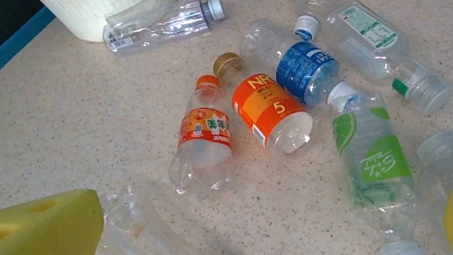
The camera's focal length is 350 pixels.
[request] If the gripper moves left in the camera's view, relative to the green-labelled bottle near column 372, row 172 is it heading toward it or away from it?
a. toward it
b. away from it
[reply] b
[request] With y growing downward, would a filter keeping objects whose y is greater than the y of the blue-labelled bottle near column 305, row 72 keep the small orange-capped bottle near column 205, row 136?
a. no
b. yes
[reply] b
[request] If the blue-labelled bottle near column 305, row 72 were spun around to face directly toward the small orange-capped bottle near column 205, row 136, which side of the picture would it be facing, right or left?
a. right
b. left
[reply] b
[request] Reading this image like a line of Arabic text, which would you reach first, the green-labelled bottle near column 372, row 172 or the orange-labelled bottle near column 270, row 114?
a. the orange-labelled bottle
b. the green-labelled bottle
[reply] b
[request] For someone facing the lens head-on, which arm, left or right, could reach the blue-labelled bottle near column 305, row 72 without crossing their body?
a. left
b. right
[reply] a
